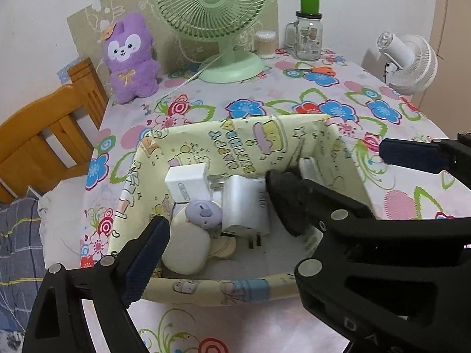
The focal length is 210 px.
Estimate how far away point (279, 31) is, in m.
0.56
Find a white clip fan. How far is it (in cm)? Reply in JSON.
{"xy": [409, 66], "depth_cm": 56.8}
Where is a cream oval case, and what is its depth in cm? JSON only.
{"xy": [187, 246], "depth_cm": 18.0}
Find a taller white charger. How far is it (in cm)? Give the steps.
Position in the image: (246, 206)
Opposite edges: (244, 177), (246, 237)
Apparent size = sqrt((246 - 244)^2 + (237 - 177)^2) = 60 px
Real size: about 6.1 cm
Distance from the camera = focal length * real size / apparent size = 210 * 6.1 / 60 = 21.4 cm
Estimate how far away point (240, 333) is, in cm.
14.9
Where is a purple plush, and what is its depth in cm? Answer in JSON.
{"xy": [129, 56], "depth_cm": 38.3}
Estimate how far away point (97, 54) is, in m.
0.41
